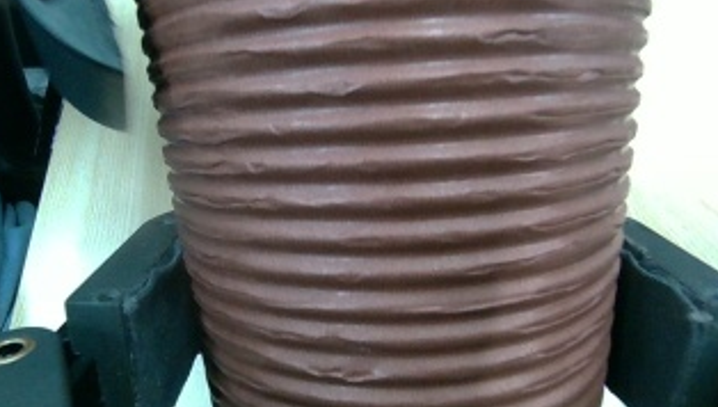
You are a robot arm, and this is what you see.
Between the spot at (x=639, y=314) and the ribbed brown cup at (x=399, y=211), how far is it? (in millimeters) Digits only. 46
Could you check which is nearer to the camera, the ribbed brown cup at (x=399, y=211) or the spot at (x=666, y=14)? ribbed brown cup at (x=399, y=211)
which of the spot at (x=474, y=220) and the spot at (x=629, y=312) does the camera see from farther away spot at (x=629, y=312)
Can you tell how far the spot at (x=652, y=53) is from the camera? (in millimeters) Digits only. 277
